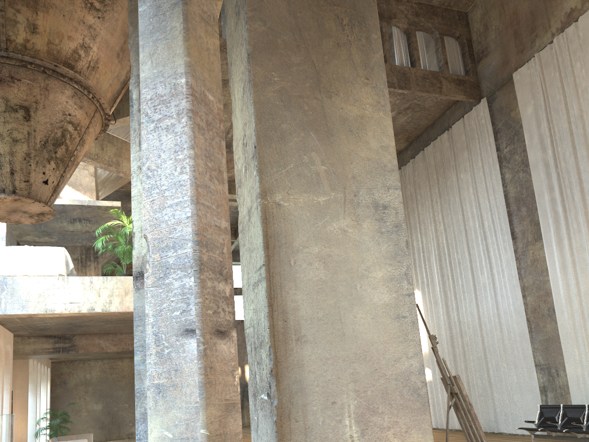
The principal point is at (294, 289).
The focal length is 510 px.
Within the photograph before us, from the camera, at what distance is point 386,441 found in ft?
10.7

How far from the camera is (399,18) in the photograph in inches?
525

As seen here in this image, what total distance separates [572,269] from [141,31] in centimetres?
1053

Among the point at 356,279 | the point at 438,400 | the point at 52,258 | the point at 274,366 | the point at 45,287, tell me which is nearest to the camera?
the point at 274,366

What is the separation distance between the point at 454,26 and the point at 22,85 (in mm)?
12564

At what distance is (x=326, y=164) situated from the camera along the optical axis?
3560 mm

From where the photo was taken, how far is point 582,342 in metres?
10.7

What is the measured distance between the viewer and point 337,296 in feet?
11.0

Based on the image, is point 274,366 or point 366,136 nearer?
point 274,366

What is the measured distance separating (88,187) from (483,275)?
10281 mm

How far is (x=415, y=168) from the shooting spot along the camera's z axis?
1645cm

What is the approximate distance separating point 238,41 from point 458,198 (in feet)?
38.2

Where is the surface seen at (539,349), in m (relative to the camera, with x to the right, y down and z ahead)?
(5.77, 1.42, 11.89)

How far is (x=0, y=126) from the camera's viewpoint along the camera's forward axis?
4.97 m

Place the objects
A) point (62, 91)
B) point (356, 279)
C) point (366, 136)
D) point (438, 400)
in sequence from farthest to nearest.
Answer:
point (438, 400) → point (62, 91) → point (366, 136) → point (356, 279)

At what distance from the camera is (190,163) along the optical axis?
2.42 m

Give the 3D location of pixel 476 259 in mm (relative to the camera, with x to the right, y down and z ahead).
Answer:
(4945, -818, 13731)

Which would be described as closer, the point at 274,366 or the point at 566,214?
the point at 274,366

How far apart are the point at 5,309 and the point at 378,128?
26.8 ft

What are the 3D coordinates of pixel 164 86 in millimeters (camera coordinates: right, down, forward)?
(-657, -1027, 2561)

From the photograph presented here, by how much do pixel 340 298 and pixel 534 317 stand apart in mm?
10236

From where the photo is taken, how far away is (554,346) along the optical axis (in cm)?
1149

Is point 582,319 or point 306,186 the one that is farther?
point 582,319
